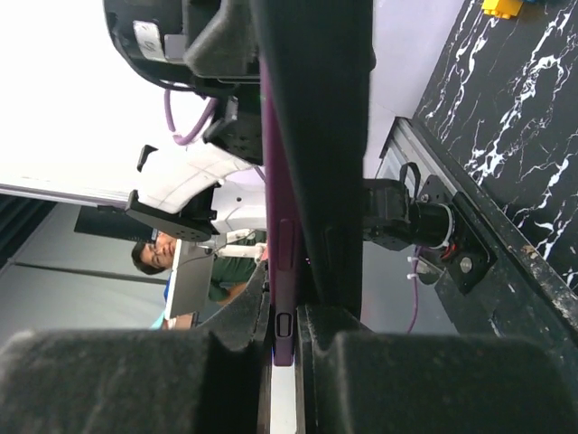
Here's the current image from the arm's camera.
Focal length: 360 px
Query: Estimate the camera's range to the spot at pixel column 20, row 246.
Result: Its depth is about 3157 millimeters.
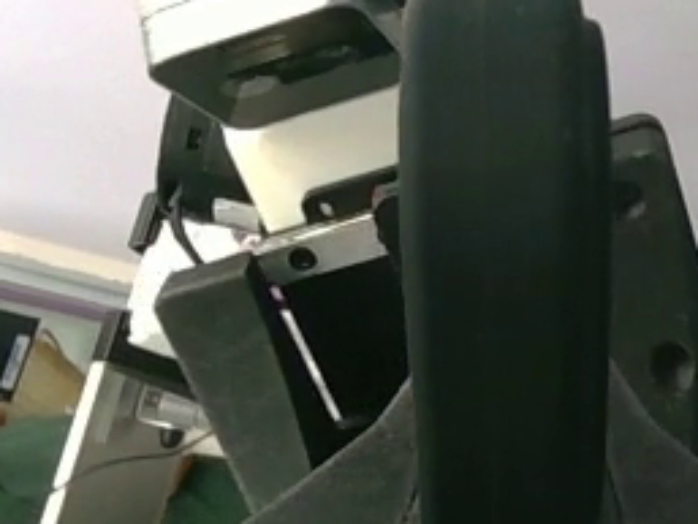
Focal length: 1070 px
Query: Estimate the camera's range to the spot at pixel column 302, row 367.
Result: Its depth is about 221 millimeters.
